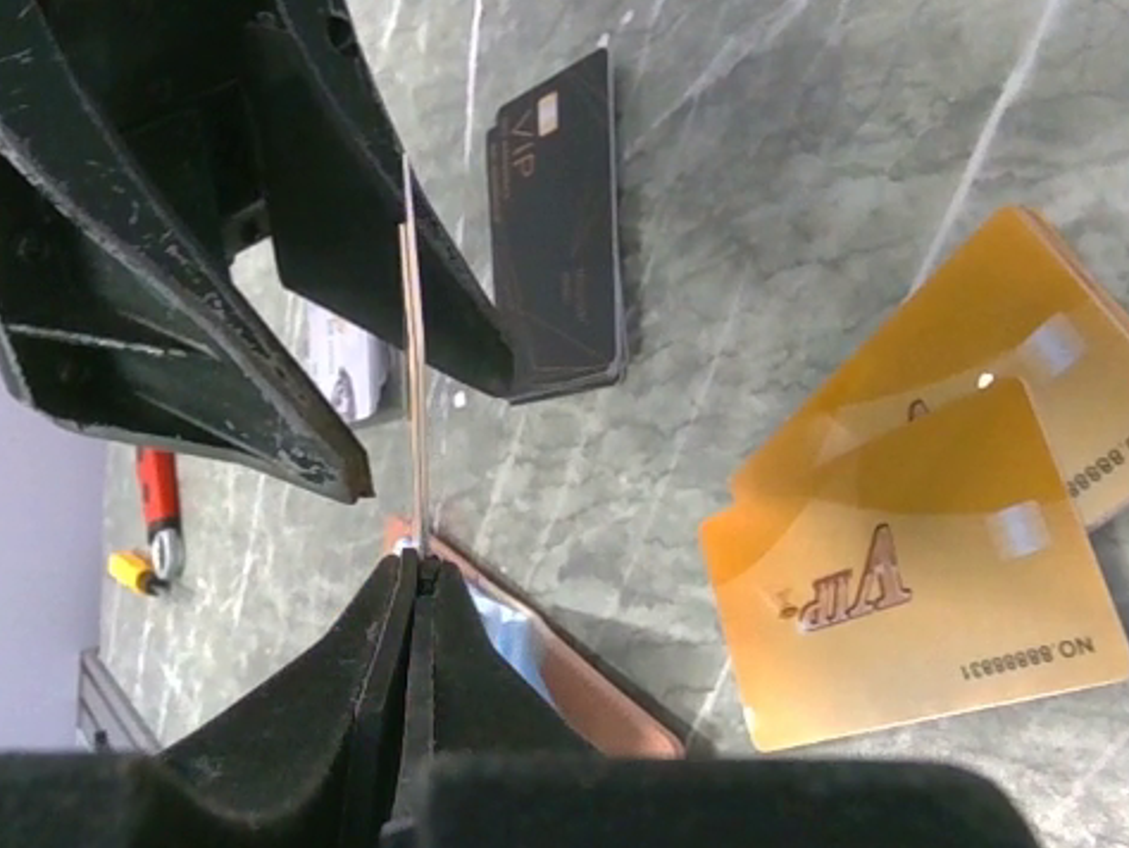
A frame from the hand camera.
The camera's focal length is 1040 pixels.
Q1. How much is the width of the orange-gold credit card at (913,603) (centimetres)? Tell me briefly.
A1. Close to 5cm.

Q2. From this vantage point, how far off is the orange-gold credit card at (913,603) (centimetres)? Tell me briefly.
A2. Close to 20cm.

